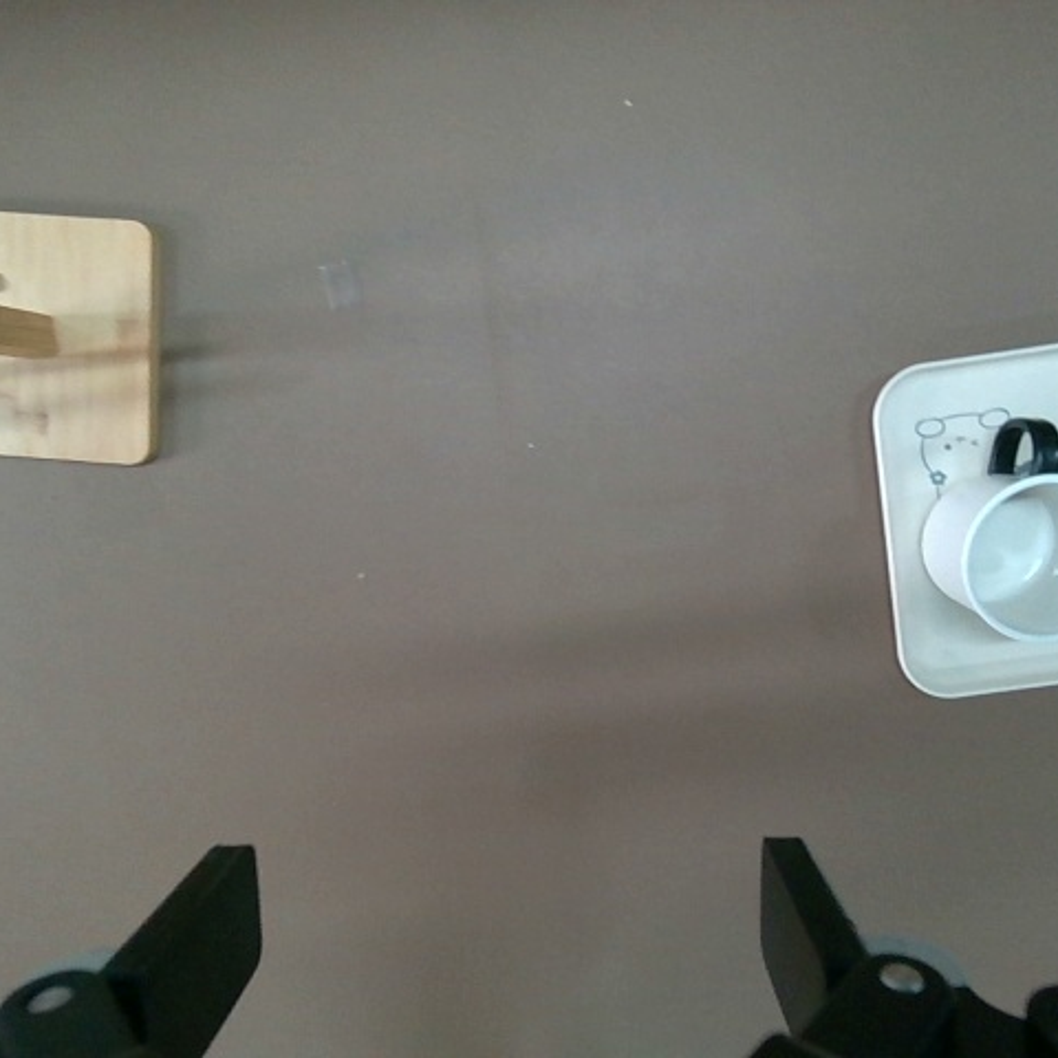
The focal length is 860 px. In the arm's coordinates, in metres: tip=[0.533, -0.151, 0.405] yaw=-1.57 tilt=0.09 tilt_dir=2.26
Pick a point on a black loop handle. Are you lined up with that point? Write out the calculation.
Black loop handle: at (1039, 430)
Where the gripper would land: (595, 543)
Error right in the image ≈ 0.256 m
Error up in the image ≈ 0.073 m
Image right, in the arm's axes = (cos(yaw), sin(yaw)) = (cos(-1.57), sin(-1.57)) = (0.001, -1.000)
Image up, in the arm's axes = (-sin(yaw), cos(yaw)) = (1.000, 0.001)
Move = error right × image right + error up × image up = 0.256 × (0.001, -1.000) + 0.073 × (1.000, 0.001) = (0.073, -0.256) m
Goal = tip + move = (0.533, -0.151) + (0.073, -0.256) = (0.606, -0.407) m
Distance to move = √(0.073² + (-0.256)²) = 0.266 m
Lined up (within 0.02 m)? 0.266 ≥ 0.02, so no
